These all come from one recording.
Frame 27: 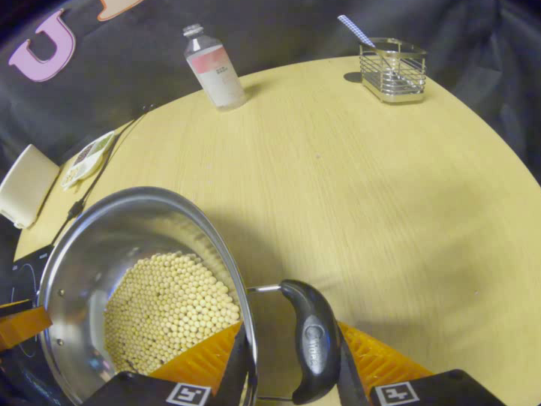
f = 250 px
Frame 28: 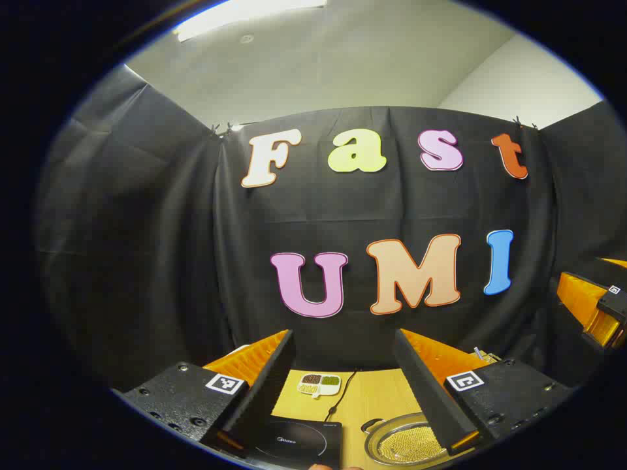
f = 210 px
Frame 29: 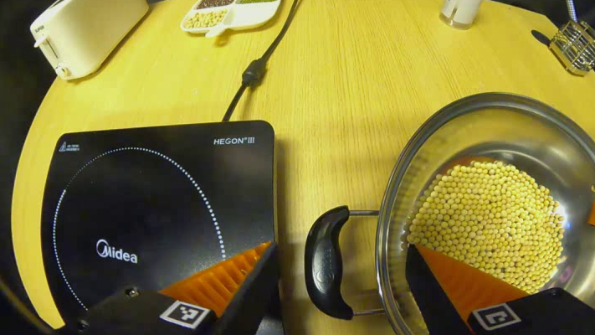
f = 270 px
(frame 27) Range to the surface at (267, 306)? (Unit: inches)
7
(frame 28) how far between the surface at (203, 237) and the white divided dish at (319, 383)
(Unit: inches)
34
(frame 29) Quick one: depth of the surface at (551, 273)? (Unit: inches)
7
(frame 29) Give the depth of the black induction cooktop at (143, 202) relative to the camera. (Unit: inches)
8
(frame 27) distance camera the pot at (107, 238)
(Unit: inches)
8
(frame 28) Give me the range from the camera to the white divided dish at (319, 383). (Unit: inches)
24
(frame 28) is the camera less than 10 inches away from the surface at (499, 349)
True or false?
false
